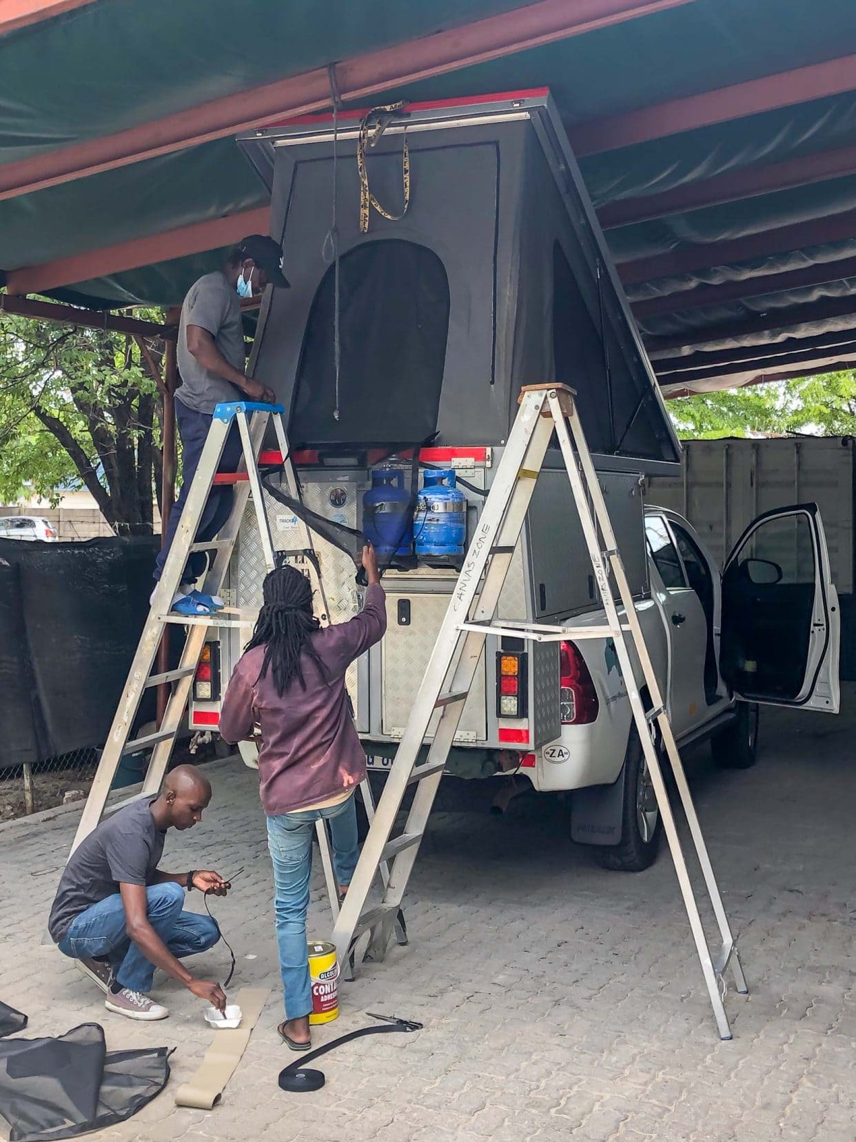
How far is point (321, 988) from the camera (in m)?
4.520
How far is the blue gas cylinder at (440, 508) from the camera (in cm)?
517.6
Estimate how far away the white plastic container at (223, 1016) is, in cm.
453.1
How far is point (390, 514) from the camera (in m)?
5.230
